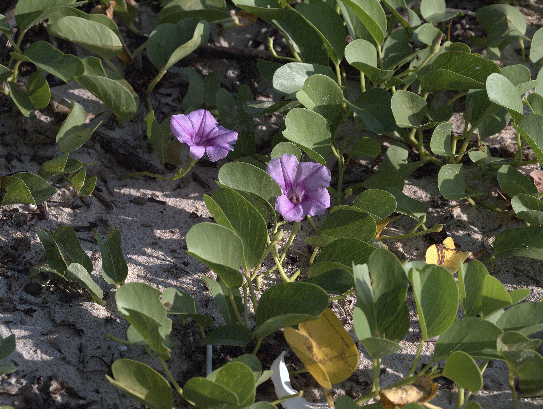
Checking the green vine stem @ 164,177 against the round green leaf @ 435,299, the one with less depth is the round green leaf.
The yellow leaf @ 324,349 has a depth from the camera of 0.483 metres.
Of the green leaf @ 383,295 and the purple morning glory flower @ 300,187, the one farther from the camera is the purple morning glory flower.
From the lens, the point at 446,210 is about 0.661 metres away.
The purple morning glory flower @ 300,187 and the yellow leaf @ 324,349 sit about 0.141 metres from each other.
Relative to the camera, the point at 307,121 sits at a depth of 0.579 metres.
